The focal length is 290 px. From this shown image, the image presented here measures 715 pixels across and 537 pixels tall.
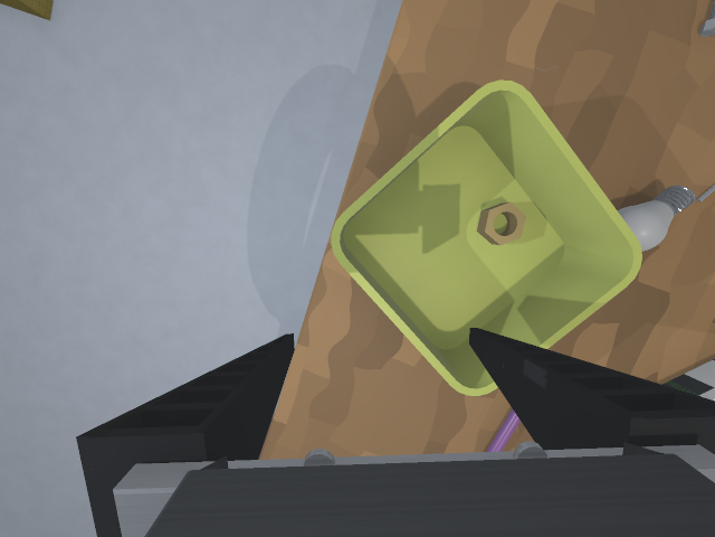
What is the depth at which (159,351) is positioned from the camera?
3.282ft

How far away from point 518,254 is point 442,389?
12.0 cm

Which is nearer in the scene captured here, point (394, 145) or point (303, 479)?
point (303, 479)

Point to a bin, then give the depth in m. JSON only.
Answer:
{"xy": [463, 265], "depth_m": 0.217}

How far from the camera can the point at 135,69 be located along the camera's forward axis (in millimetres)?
869

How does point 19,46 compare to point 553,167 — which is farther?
point 19,46

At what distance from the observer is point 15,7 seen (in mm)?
828

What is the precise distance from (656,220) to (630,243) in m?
0.049

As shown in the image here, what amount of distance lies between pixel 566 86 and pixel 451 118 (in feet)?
0.391

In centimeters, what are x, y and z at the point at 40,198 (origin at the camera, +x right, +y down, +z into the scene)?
(-99.7, -22.0, 92.2)

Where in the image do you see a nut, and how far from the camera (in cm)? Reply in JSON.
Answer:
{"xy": [511, 227], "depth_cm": 20.7}

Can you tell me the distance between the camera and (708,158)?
210 millimetres

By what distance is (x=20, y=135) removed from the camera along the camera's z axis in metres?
0.894

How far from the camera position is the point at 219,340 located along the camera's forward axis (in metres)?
0.996

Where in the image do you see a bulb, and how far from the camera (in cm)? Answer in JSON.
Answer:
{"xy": [656, 215], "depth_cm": 18.7}

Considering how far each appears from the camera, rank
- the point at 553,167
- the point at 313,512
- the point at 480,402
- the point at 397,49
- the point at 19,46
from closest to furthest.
the point at 313,512 → the point at 553,167 → the point at 397,49 → the point at 480,402 → the point at 19,46

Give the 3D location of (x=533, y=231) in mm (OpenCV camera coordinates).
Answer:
(128, -27, 214)

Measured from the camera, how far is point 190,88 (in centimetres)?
87.8

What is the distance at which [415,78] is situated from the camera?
0.201 m

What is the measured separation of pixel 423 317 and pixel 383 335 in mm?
34
